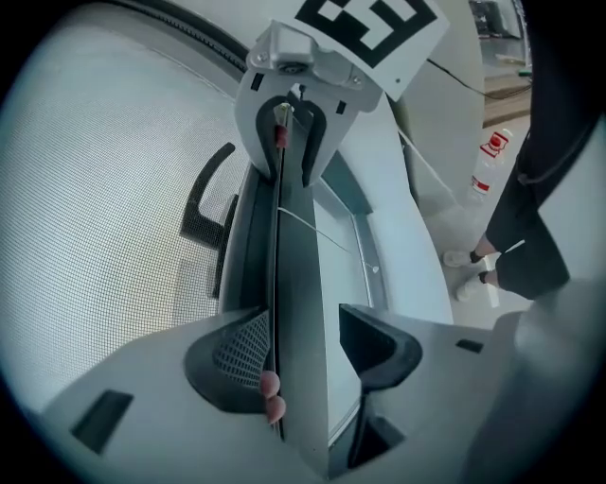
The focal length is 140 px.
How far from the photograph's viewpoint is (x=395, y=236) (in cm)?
69.9

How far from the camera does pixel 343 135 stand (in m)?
0.109

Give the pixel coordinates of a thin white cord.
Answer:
(317, 227)

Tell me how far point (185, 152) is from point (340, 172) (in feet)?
1.838

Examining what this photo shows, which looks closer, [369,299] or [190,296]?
[190,296]

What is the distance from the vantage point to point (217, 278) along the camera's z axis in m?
0.113

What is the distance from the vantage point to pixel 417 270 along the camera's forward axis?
589mm

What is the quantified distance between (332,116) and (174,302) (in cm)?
21.6

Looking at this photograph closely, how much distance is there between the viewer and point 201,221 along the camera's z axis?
117 mm

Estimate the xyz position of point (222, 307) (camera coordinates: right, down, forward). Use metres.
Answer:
(-0.054, 0.046, 0.084)

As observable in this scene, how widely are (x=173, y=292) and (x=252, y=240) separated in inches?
3.75

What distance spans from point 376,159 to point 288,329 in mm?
664

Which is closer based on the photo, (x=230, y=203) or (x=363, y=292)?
(x=230, y=203)

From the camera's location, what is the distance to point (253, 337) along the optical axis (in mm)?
67

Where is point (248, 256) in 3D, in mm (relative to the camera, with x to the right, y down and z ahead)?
(-41, 13, 106)

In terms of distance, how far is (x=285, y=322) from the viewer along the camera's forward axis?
10.6 cm

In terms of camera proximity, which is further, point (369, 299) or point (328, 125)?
point (369, 299)

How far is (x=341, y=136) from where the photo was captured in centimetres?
11.0
